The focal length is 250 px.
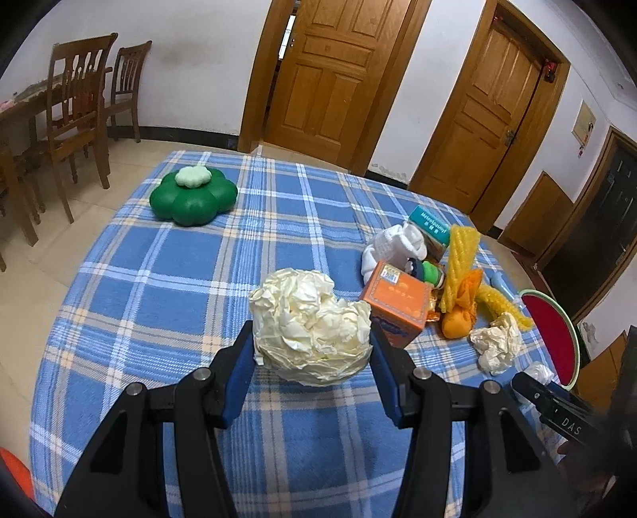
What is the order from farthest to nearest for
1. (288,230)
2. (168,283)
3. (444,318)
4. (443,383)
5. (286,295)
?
(288,230), (444,318), (168,283), (286,295), (443,383)

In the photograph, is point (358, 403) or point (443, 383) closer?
point (443, 383)

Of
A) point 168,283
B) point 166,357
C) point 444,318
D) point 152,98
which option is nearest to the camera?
point 166,357

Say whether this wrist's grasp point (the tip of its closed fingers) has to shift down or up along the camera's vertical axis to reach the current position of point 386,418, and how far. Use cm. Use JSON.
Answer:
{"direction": "down", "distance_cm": 7.1}

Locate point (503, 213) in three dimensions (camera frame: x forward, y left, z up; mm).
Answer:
(1780, -1779, 475)

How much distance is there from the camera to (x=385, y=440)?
126 mm

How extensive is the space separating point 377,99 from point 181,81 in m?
1.489

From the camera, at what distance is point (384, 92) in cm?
130.6

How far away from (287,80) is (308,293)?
207.9cm

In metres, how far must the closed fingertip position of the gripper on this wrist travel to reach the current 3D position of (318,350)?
0.036

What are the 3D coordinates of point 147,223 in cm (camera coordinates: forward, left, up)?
(20.3, 16.9, 4.0)

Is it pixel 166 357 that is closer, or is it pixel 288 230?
pixel 166 357

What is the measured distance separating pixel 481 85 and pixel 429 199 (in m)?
1.895

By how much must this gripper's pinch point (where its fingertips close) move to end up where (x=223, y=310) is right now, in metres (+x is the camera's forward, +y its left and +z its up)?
(0.037, 0.066, 0.000)

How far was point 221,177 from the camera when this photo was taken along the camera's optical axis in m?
0.249

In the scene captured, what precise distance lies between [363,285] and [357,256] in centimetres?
3.8

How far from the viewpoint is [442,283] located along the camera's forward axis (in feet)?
0.654

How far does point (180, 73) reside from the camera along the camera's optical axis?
3.981 feet

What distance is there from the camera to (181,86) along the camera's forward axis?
1.298 m

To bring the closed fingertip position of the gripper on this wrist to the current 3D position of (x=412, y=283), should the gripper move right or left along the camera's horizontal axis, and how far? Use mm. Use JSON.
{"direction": "right", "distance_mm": 68}

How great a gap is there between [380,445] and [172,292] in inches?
7.26

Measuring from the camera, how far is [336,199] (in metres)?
0.327

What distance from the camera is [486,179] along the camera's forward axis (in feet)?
6.034

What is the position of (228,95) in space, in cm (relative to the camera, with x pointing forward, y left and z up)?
(138.6, 62.9, 122.1)

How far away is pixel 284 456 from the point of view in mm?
108

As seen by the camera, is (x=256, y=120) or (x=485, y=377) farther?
(x=256, y=120)

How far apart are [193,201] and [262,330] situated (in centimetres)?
16.7
